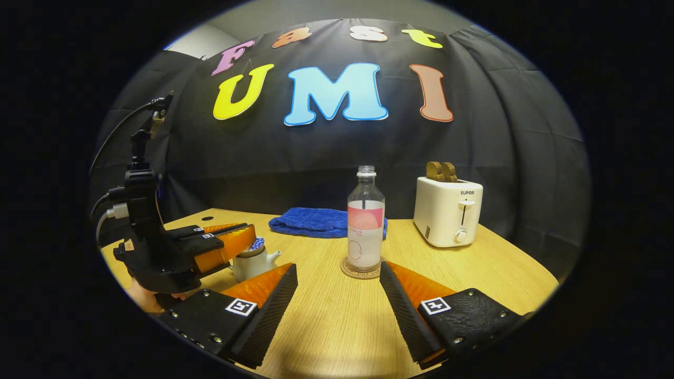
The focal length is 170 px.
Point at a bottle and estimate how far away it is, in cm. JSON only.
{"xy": [366, 198], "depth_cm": 22.1}
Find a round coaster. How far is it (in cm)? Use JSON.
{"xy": [361, 275], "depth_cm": 23.4}
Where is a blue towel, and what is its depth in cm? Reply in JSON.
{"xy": [303, 221], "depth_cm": 42.0}
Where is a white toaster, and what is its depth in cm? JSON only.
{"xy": [448, 206], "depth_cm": 27.0}
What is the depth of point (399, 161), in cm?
48.2
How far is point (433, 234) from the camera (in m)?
0.301
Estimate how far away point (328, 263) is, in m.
0.279
